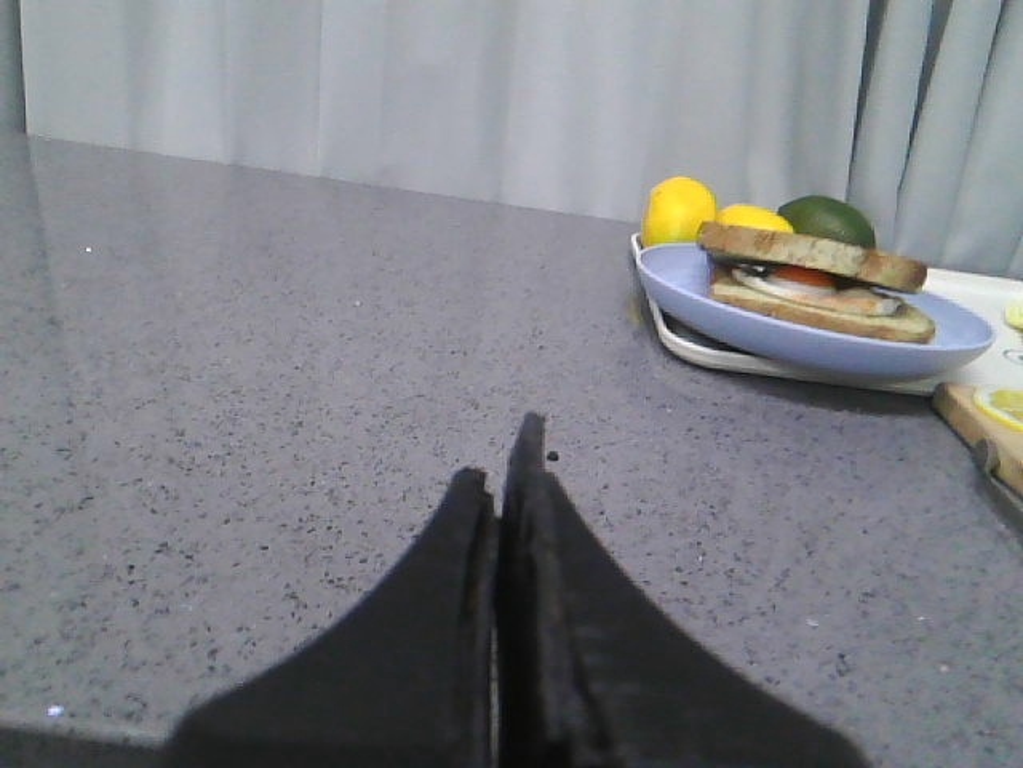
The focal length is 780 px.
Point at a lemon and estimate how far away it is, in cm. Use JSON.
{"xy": [680, 204], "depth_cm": 63.8}
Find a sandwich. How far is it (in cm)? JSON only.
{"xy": [825, 284], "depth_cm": 50.4}
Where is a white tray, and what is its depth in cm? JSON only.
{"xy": [985, 295], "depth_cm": 69.4}
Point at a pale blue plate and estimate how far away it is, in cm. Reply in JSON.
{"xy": [688, 263], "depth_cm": 59.3}
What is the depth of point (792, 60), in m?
0.724
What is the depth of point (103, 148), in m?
0.792
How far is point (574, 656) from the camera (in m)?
0.071
